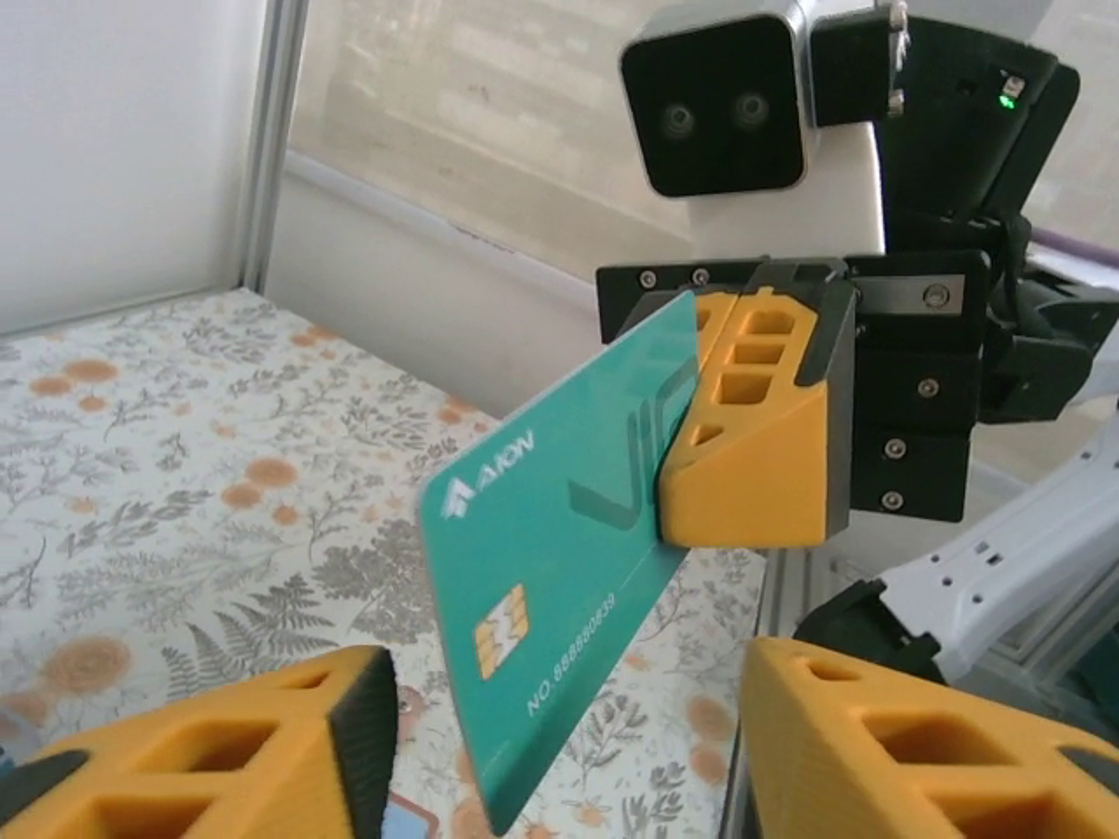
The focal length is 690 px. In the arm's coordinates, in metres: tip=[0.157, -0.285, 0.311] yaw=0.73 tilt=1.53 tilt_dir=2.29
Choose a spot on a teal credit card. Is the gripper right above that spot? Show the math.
Teal credit card: at (549, 563)
Spot straight below the gripper: (566, 676)
Error right in the picture ≈ -0.007 m
Error up in the picture ≈ 0.005 m
Picture right, in the arm's axes = (cos(yaw), sin(yaw)) = (cos(0.73), sin(0.73)) = (0.745, 0.667)
Picture up, in the arm's axes = (-sin(yaw), cos(yaw)) = (-0.667, 0.745)
Move = error right × picture right + error up × picture up = -0.007 × (0.745, 0.667) + 0.005 × (-0.667, 0.745) = (-0.009, -0.001) m
Target = tip + move = (0.157, -0.285) + (-0.009, -0.001) = (0.148, -0.286) m
Distance to move = √((-0.009)² + (-0.001)²) = 0.009 m
Lined up (within 0.02 m)? 0.009 < 0.02, so yes
